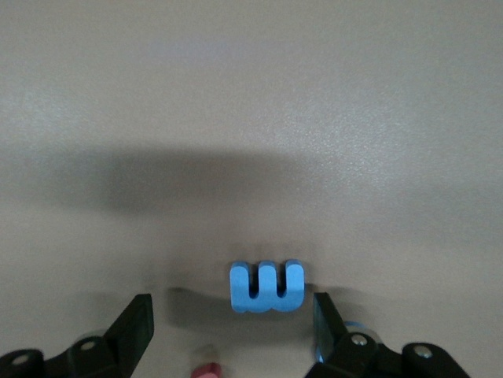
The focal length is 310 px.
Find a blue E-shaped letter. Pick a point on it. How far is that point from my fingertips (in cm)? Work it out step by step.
Where the fingertips would meet: pixel (233, 301), depth ≈ 16.4 cm
Blue E-shaped letter: pixel (268, 287), depth ≈ 14.8 cm
Ahead = object depth − fingertip depth = 14.8 − 16.4 = -1.6 cm
Right of the fingertips ≈ 1.8 cm
Down from the fingertips ≈ -1.3 cm
Total distance = √(ahead² + right² + down²) = √((-1.6)² + 1.8² + (-1.3)²) = 2.7 cm
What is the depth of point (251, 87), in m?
0.147
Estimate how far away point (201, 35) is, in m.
0.145
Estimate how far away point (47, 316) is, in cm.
16.1
